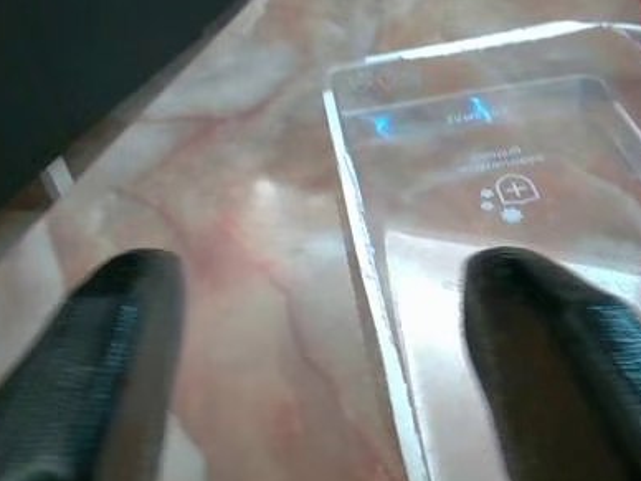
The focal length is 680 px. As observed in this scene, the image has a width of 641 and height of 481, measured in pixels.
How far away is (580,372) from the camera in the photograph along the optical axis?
0.227 feet

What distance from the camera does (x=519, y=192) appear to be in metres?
0.188

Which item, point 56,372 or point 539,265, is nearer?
point 56,372

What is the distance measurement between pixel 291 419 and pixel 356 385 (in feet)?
0.054

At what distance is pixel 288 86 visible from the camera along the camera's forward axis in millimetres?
239

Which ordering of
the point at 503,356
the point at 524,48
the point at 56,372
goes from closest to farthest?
1. the point at 56,372
2. the point at 503,356
3. the point at 524,48

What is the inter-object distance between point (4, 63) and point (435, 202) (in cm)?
81.5

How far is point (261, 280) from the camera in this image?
0.177 metres

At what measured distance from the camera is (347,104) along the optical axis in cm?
22.5

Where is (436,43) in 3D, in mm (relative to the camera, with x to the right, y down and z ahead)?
(42, -73, 246)

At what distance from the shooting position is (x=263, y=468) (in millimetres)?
141

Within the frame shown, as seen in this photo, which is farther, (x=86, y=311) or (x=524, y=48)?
(x=524, y=48)

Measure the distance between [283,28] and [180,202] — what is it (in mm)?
103

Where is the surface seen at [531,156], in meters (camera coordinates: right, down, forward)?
(0.061, -0.025, 0.198)

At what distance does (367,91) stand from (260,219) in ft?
0.218

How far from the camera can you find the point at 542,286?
0.083 metres

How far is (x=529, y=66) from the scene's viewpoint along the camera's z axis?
0.229 m

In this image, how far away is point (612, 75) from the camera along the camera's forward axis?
0.220 meters

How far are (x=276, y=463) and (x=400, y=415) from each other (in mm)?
28

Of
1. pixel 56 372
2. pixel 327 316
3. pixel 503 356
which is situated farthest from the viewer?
pixel 327 316

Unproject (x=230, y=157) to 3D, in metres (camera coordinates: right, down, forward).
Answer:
(-0.030, -0.027, 0.214)

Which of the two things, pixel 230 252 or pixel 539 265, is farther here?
pixel 230 252
